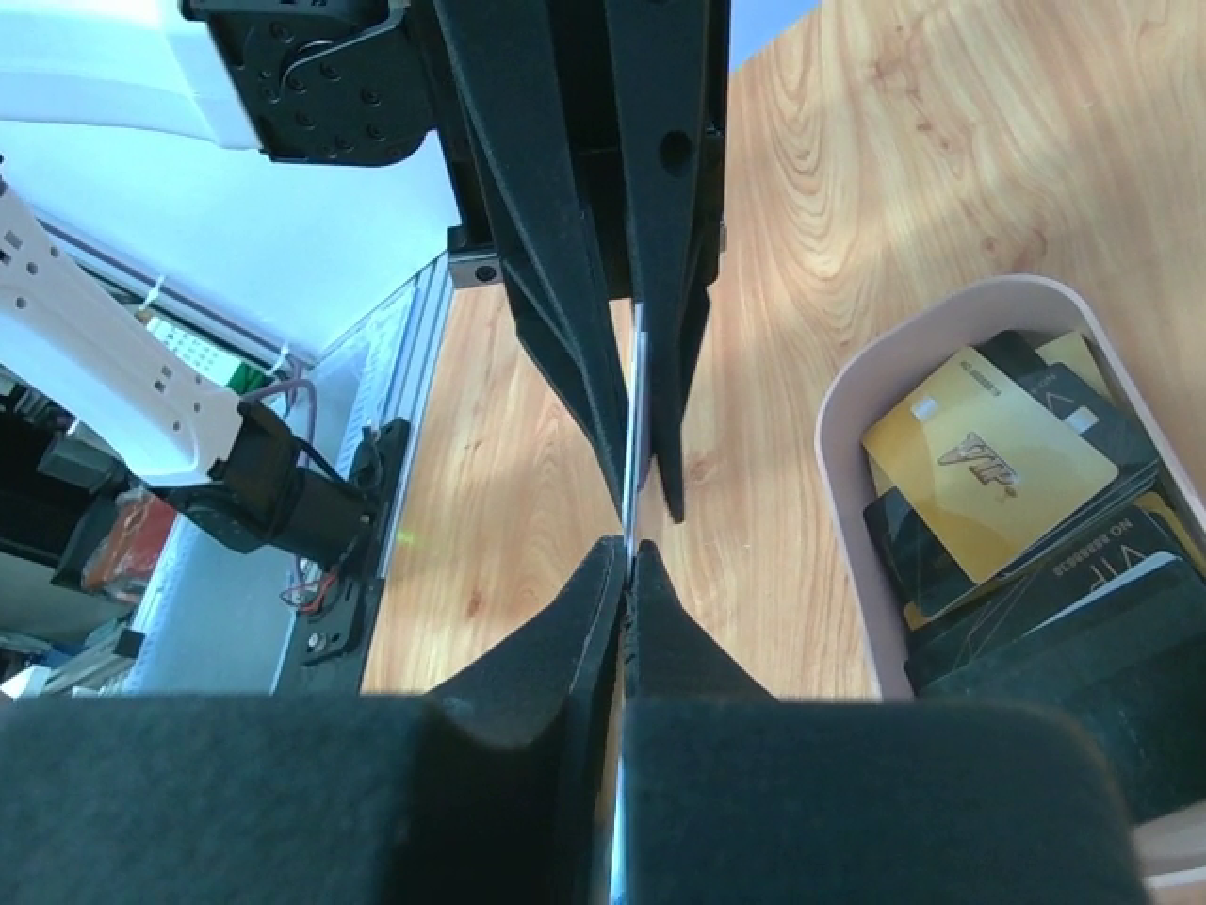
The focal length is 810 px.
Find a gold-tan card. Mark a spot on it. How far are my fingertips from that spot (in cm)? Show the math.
Where the fingertips would meet: pixel (627, 554), depth ≈ 14.9 cm
Gold-tan card: pixel (992, 466), depth ≈ 26.9 cm
Forward = object depth - fingertip depth = 26.9 - 14.9 = 12.0 cm
Right of the fingertips ≈ 11.6 cm
Down from the fingertips ≈ -1.3 cm
Distance = √(forward² + right² + down²) = √(12.0² + 11.6² + (-1.3)²) = 16.7 cm
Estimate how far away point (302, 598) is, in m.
0.628
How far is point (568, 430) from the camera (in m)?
0.505
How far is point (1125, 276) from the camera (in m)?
0.294
